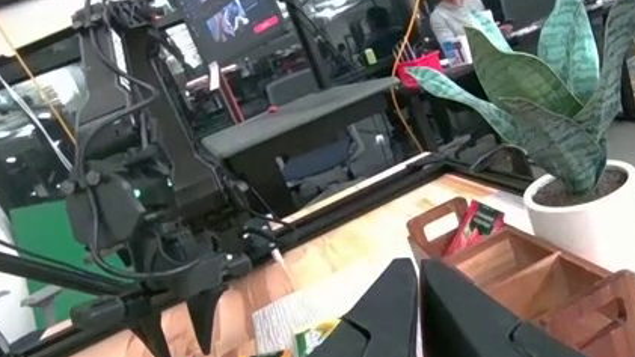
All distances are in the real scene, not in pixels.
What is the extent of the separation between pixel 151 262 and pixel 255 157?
0.568 meters

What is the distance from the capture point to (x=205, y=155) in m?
0.746

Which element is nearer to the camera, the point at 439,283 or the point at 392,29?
the point at 439,283

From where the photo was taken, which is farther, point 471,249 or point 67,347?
point 67,347

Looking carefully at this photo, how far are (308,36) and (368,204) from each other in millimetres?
917

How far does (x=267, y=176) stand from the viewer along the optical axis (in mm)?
1073

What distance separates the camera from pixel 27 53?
3649 mm

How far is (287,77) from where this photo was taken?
316.1 cm

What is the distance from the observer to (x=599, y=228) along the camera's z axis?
341 millimetres

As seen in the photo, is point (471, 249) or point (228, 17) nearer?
point (471, 249)

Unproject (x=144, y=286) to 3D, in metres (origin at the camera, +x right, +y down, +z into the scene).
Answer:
(-0.173, 0.110, 0.512)

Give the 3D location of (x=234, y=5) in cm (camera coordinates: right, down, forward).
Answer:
(-20.0, -42.9, 125.3)

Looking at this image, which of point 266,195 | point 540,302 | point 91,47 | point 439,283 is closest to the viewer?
point 439,283

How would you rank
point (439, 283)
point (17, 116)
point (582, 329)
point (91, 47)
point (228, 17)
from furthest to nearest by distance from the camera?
point (17, 116)
point (228, 17)
point (91, 47)
point (582, 329)
point (439, 283)

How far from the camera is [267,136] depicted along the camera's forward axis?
108.7 centimetres

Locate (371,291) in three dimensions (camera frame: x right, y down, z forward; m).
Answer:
(0.010, 0.020, 0.085)

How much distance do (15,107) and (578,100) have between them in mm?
3992

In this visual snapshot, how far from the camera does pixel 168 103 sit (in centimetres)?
68.5

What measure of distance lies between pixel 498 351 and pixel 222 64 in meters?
1.436

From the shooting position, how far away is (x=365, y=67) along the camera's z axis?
3.937 m

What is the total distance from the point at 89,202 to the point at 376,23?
3722 mm

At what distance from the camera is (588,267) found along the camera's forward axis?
31.8cm

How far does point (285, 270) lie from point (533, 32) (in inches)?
91.98
